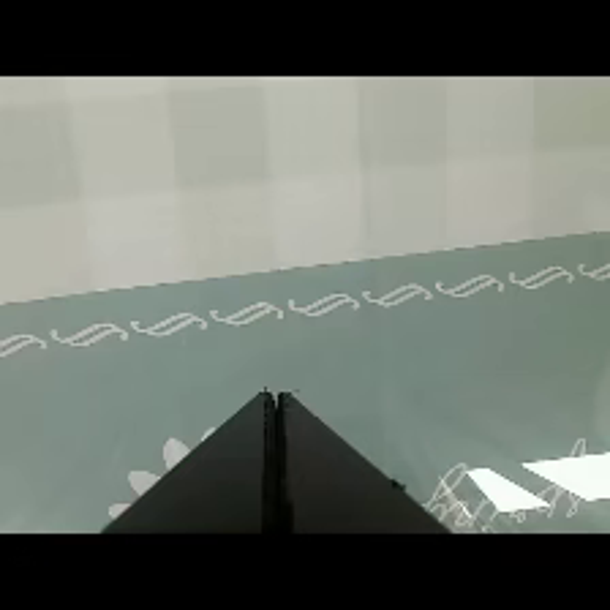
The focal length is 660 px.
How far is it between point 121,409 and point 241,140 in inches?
5.20

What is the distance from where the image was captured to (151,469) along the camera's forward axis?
308mm

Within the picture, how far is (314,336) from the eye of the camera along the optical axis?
303mm

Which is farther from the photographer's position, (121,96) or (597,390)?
(597,390)

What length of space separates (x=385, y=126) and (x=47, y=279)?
0.16 metres

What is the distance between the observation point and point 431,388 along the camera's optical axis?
1.045 feet

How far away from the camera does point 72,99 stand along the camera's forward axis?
10.33 inches

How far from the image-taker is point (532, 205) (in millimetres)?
301

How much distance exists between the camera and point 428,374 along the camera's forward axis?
0.32m

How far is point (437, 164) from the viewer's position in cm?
29.0

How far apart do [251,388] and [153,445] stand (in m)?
0.05

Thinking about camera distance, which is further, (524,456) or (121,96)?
(524,456)

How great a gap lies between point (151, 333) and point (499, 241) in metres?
0.17

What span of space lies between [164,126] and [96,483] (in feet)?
0.54

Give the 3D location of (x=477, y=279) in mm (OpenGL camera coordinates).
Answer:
(91, 17, -307)

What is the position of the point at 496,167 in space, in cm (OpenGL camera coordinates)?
(9.6, 6.7, -29.4)

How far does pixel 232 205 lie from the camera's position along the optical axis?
28.2 centimetres

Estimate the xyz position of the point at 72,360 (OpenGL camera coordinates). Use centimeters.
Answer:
(-9.4, -2.0, -29.1)

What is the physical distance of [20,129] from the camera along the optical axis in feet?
0.86

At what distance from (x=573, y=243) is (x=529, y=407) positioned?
84 mm
